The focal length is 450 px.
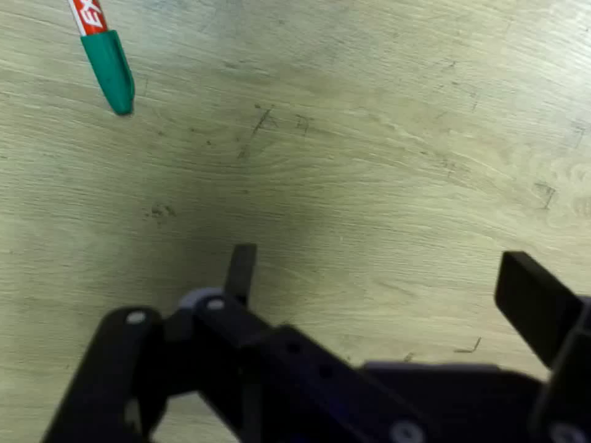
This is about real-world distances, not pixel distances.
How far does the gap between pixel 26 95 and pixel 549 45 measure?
1.311 feet

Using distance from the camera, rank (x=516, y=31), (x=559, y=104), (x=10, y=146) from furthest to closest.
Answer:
(x=559, y=104)
(x=516, y=31)
(x=10, y=146)

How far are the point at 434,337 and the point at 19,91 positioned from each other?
427 mm

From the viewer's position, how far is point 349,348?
1.487ft

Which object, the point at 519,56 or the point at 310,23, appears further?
the point at 519,56

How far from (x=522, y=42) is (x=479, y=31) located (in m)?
0.04

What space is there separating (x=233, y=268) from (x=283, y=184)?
234 millimetres

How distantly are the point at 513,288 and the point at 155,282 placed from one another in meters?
0.29

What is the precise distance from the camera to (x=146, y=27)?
29.6cm

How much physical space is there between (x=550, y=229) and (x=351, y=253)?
213 millimetres

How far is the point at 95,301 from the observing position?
36.2cm

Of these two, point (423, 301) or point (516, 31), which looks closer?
point (516, 31)

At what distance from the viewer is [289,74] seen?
1.095 feet

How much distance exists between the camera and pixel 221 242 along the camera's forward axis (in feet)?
1.22

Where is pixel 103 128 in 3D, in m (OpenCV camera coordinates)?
(-0.135, -0.065, 0.314)

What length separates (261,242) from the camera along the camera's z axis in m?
0.38

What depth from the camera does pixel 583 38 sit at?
15.10 inches

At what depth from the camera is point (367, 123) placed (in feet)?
1.20

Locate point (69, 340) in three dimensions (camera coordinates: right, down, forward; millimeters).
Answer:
(-187, 98, 368)

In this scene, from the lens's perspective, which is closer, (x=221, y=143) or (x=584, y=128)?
(x=221, y=143)

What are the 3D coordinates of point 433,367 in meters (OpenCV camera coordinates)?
(0.030, 0.032, 0.098)

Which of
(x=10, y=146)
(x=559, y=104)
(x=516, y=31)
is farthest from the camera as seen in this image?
(x=559, y=104)

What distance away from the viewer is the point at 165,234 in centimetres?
35.6
